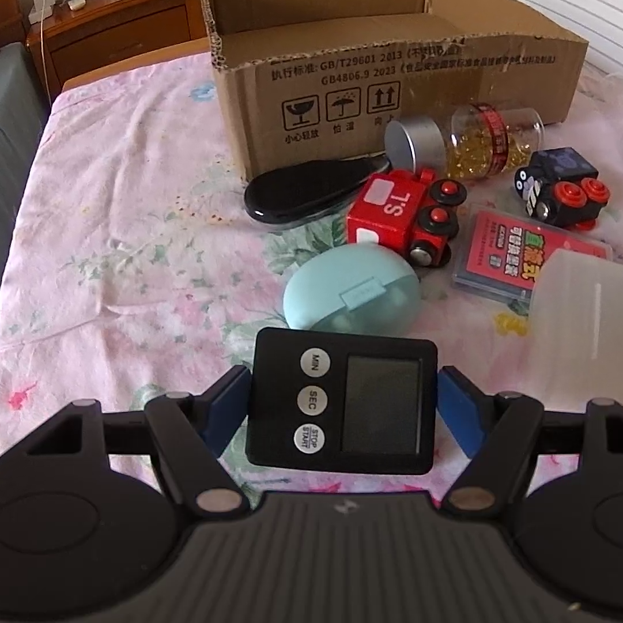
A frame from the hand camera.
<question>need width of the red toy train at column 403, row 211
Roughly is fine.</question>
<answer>About 49 millimetres.</answer>
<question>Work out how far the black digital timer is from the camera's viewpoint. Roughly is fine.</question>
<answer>About 137 millimetres.</answer>
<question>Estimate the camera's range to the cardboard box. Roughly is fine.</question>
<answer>About 195 millimetres.</answer>
